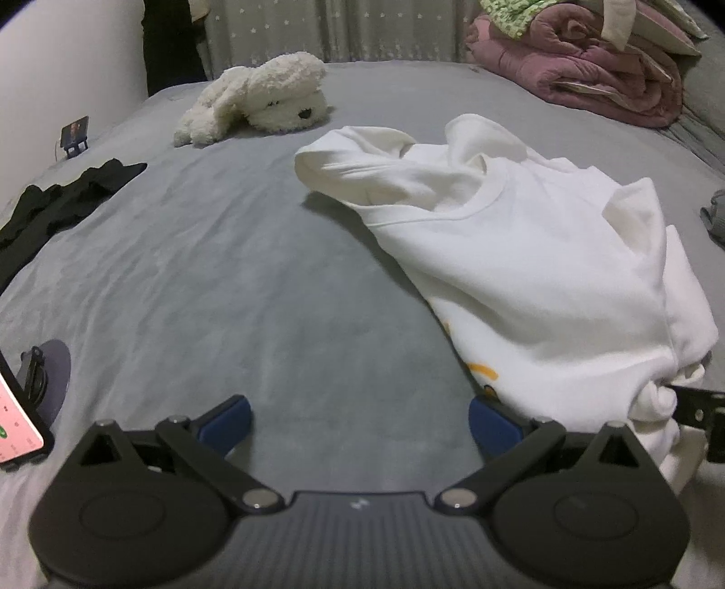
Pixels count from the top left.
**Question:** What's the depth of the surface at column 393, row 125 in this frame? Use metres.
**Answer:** About 0.398 metres from the camera.

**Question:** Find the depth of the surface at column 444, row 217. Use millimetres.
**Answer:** The surface at column 444, row 217 sits about 187 millimetres away.

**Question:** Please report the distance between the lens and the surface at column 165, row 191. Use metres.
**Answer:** Roughly 0.316 metres.

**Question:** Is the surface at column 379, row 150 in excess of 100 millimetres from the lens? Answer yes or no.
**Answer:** yes

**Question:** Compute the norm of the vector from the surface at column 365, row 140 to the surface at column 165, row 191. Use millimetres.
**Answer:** It's about 226 millimetres.

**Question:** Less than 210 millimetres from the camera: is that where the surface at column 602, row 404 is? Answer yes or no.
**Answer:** yes

